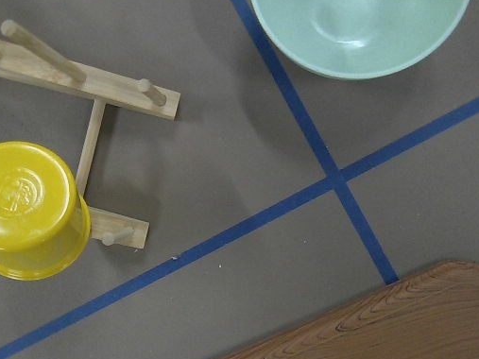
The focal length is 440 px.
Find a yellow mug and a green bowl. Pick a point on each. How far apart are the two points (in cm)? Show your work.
Yellow mug: pixel (20, 211), depth ~ 24.3 cm
Green bowl: pixel (345, 25), depth ~ 31.5 cm
Gap in the image plane ~ 24.0 cm
Depth gap = 31.5 - 24.3 = 7.2 cm
Total distance = sqrt(gap in the image plane**2 + depth gap**2) = sqrt(24.0**2 + 7.2**2) = 25.1 cm
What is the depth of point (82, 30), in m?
0.35
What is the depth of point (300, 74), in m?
0.33
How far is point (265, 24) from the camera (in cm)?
27.2
